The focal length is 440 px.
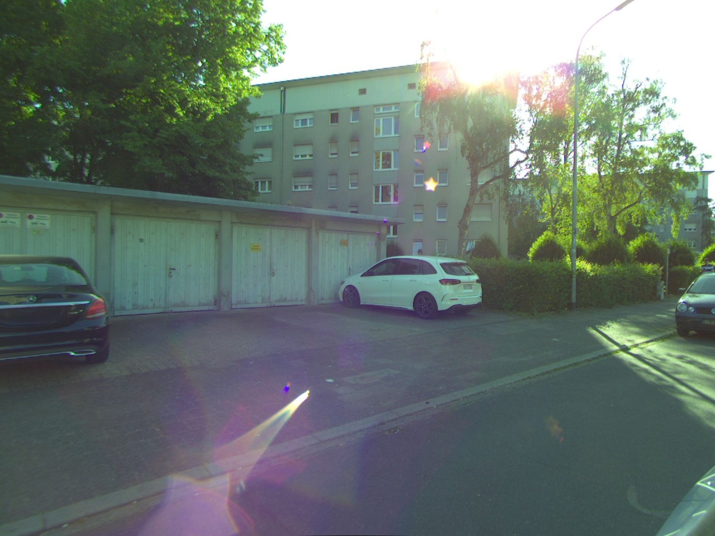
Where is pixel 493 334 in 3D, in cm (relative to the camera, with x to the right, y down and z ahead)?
(276, 130, 902)

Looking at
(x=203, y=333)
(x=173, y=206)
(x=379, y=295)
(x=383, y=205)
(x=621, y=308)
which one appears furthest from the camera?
(x=383, y=205)

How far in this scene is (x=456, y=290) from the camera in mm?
10776

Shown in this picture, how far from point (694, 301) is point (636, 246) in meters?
14.6

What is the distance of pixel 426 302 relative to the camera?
1099 centimetres

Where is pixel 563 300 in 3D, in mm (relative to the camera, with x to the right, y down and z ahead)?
(6127, 922, 13242)

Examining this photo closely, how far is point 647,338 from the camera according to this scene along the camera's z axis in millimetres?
9262

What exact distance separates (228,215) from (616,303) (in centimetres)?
1319

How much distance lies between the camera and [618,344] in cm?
851

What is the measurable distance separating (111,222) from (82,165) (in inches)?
797

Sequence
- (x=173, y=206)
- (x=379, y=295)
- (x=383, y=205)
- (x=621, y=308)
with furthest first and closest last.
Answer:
(x=383, y=205), (x=621, y=308), (x=379, y=295), (x=173, y=206)

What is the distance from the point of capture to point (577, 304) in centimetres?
1431

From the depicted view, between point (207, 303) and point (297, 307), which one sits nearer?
point (207, 303)

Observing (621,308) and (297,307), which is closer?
(297,307)

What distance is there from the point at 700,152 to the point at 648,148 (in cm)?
437

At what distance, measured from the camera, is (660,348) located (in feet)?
26.9

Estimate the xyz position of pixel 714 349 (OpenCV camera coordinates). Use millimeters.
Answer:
(6432, 1422, 8048)

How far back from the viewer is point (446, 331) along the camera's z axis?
9.08 metres

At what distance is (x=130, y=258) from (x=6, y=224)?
7.82ft

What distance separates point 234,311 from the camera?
36.8ft

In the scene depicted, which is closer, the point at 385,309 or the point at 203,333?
the point at 203,333

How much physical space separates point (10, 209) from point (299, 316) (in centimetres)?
634

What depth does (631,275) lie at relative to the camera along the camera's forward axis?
16.6m
